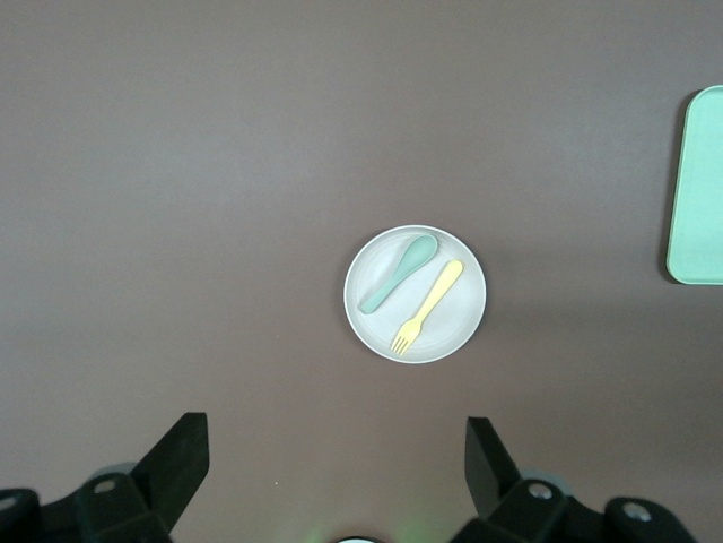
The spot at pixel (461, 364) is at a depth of 65.9 centimeters.
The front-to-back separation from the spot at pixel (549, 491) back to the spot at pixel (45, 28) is 49.5 centimeters.
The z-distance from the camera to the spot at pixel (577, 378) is 65.5 centimeters.
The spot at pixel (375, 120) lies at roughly 60.5 centimeters from the camera.
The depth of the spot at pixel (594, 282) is 63.2 centimeters.
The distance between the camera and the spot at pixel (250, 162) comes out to 61.9 centimeters.
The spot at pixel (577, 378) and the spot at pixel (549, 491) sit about 62.6 centimeters from each other.
